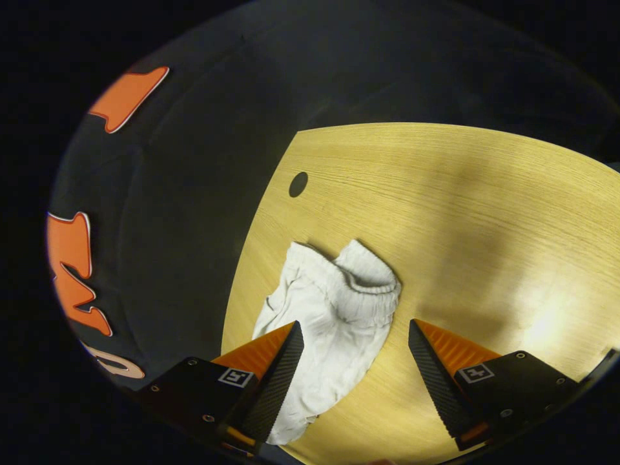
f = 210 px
[request] Which has the larger depth value, the wooden worktop near (490, 212) or the spot at pixel (194, 338)?
[reply] the spot at pixel (194, 338)
[request] quick check: the white trousers near (329, 323) or the spot at pixel (466, 123) closer to cam?
[reply] the white trousers near (329, 323)
[request] Which lies at a shorter distance from the camera: the spot at pixel (275, 205) or the spot at pixel (314, 297)?
[reply] the spot at pixel (314, 297)
[request] The spot at pixel (521, 185) — depth? A rough figure will do.
[reply] 11 cm
[request] Which is nearer to the camera, would you say: the spot at pixel (336, 90) or the spot at pixel (417, 224)?
[reply] the spot at pixel (417, 224)
